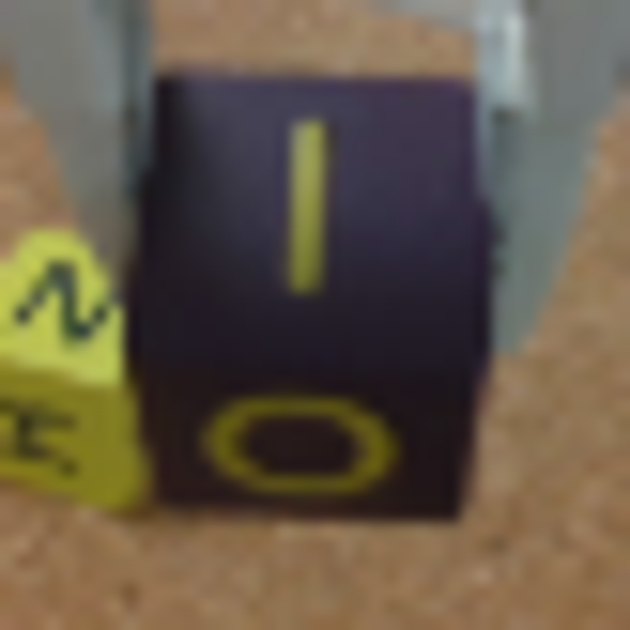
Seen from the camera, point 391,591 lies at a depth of 11 inches.
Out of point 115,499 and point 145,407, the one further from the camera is point 115,499.
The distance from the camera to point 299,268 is 7 inches.
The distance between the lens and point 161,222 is 7 inches.
